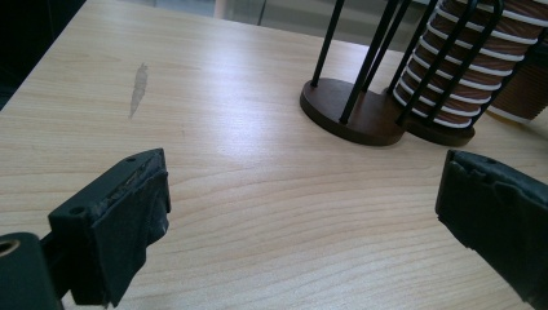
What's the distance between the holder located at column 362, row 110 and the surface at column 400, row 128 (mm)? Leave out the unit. 39
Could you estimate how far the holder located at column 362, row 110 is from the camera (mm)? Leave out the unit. 274
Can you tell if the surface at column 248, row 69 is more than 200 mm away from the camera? yes
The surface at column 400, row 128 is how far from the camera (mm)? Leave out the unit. 266
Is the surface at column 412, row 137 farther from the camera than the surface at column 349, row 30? no
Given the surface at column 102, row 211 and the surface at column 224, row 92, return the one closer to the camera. surface at column 102, row 211
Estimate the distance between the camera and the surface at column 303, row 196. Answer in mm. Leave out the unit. 179
